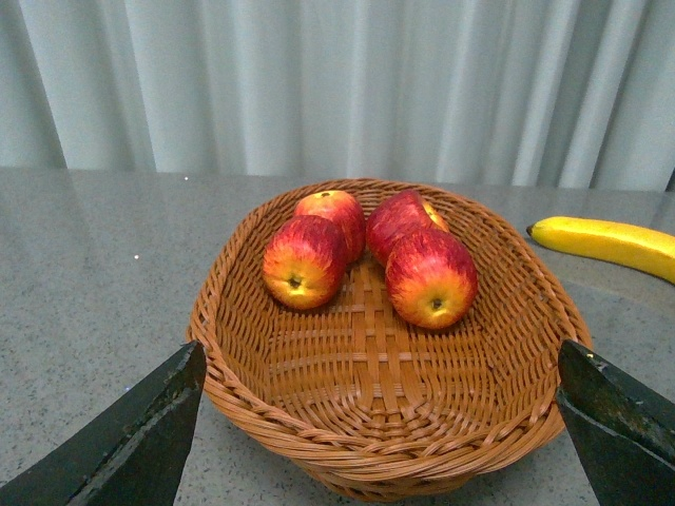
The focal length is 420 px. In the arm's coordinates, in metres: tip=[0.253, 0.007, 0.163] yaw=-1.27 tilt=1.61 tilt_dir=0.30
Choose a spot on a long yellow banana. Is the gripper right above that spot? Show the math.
Long yellow banana: pixel (640, 248)
Where the gripper would land: below the picture
Gap right in the picture: about 0.293 m
Gap up in the picture: about 0.291 m
Picture right, in the arm's axes = (cos(yaw), sin(yaw)) = (cos(-1.27), sin(-1.27)) = (0.296, -0.955)
Picture up, in the arm's axes = (-sin(yaw), cos(yaw)) = (0.955, 0.296)
Move = gap right * picture right + gap up * picture up = 0.293 * (0.296, -0.955) + 0.291 * (0.955, 0.296) = (0.365, -0.194) m
New position = tip + move = (0.253, 0.007) + (0.365, -0.194) = (0.618, -0.187) m
Length of the move = sqrt(0.365^2 + (-0.194)^2) = 0.413 m
Lined up (within 0.02 m)? 0.413 >= 0.02, so no
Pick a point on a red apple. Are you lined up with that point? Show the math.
Red apple: pixel (339, 206)
Where the gripper would land: below the picture
Gap right in the picture: about -0.005 m
Gap up in the picture: about 0.262 m
Picture right, in the arm's axes = (cos(yaw), sin(yaw)) = (cos(-1.27), sin(-1.27)) = (0.296, -0.955)
Picture up, in the arm's axes = (-sin(yaw), cos(yaw)) = (0.955, 0.296)
Move = gap right * picture right + gap up * picture up = -0.005 * (0.296, -0.955) + 0.262 * (0.955, 0.296) = (0.249, 0.082) m
New position = tip + move = (0.253, 0.007) + (0.249, 0.082) = (0.502, 0.089) m
Length of the move = sqrt(0.249^2 + 0.082^2) = 0.262 m
Lined up (within 0.02 m)? 0.262 >= 0.02, so no
